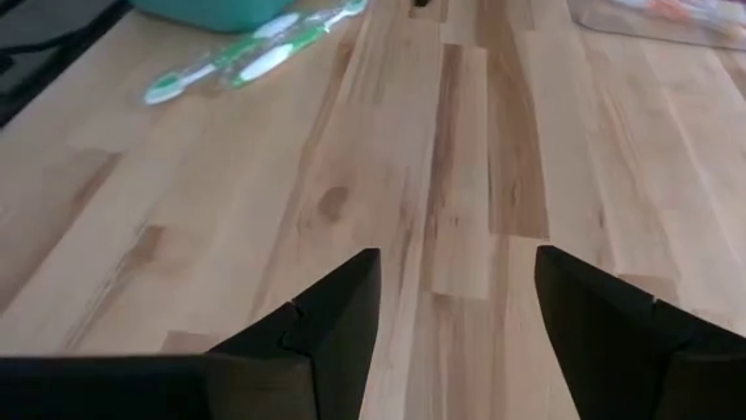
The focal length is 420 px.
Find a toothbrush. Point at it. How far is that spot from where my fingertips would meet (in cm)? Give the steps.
Where the fingertips would meet: pixel (467, 261), depth ≈ 10.9 cm
Toothbrush: pixel (172, 84), depth ≈ 34.4 cm
Forward = object depth − fingertip depth = 34.4 − 10.9 = 23.5 cm
Right of the fingertips ≈ -21.9 cm
Down from the fingertips ≈ -10.5 cm
Distance = √(forward² + right² + down²) = √(23.5² + (-21.9)² + (-10.5)²) = 33.8 cm
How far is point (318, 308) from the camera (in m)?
0.071
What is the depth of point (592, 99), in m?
0.402
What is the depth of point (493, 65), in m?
0.420
